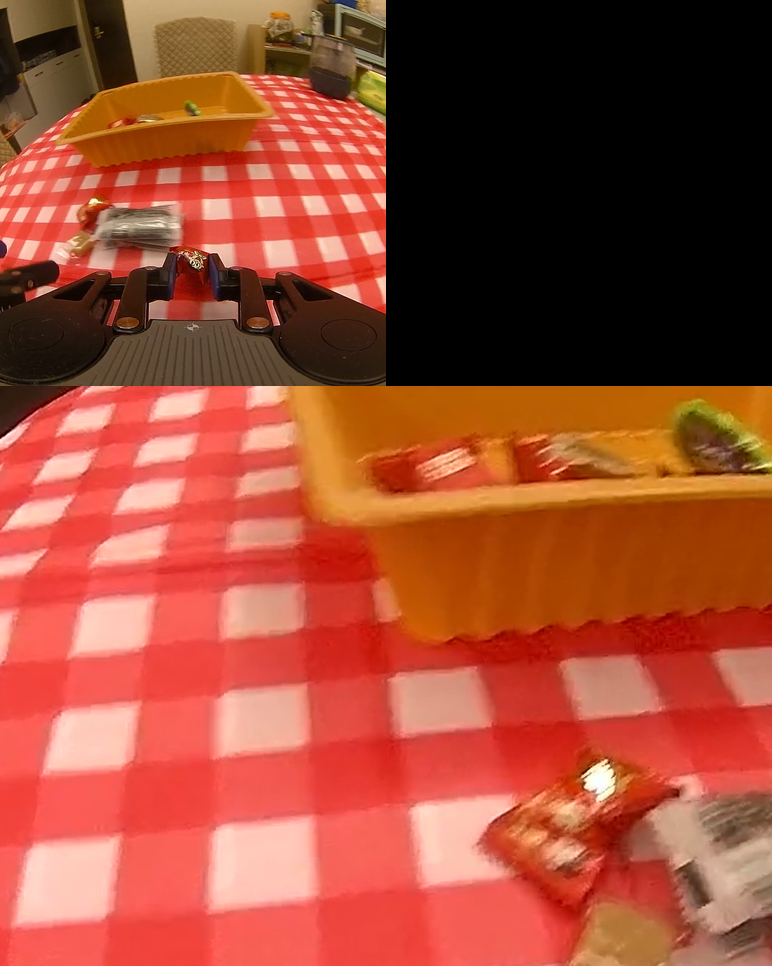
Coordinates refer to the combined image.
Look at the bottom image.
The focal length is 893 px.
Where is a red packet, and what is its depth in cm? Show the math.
Pixel: (572, 819)
Opposite edges: (526, 879), (622, 760)
Size in the image = √((622 - 526)² + (879 - 760)²) = 153 px
Actual size ≈ 4.1 cm
Depth = focal length × actual size / size in the image = 893 × 4.1 / 153 = 23.9 cm
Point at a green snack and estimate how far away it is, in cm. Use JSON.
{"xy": [719, 440], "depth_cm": 35.0}
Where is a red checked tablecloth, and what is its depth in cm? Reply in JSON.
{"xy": [33, 770], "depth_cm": 25.1}
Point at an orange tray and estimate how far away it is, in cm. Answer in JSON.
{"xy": [630, 557], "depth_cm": 27.5}
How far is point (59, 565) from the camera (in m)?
0.319
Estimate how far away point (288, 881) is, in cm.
22.7
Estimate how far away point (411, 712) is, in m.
0.272
